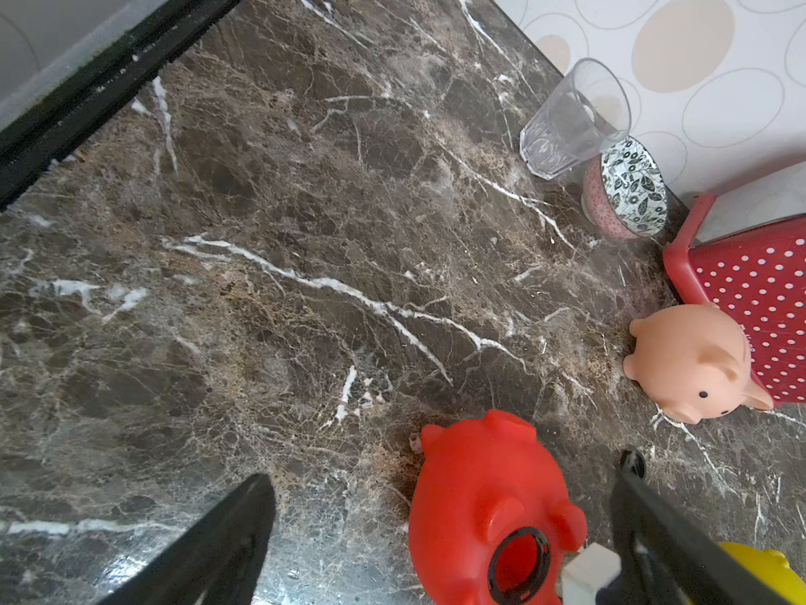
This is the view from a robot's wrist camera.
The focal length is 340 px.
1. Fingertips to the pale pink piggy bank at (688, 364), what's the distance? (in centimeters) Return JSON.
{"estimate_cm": 34.6}
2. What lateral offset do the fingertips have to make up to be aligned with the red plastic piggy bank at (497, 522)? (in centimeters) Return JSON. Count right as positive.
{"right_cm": 3.2}
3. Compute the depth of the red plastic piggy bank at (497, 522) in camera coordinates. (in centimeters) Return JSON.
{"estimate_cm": 19.4}
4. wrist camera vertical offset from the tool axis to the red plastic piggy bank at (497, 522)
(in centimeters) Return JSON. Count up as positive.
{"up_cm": -10.5}
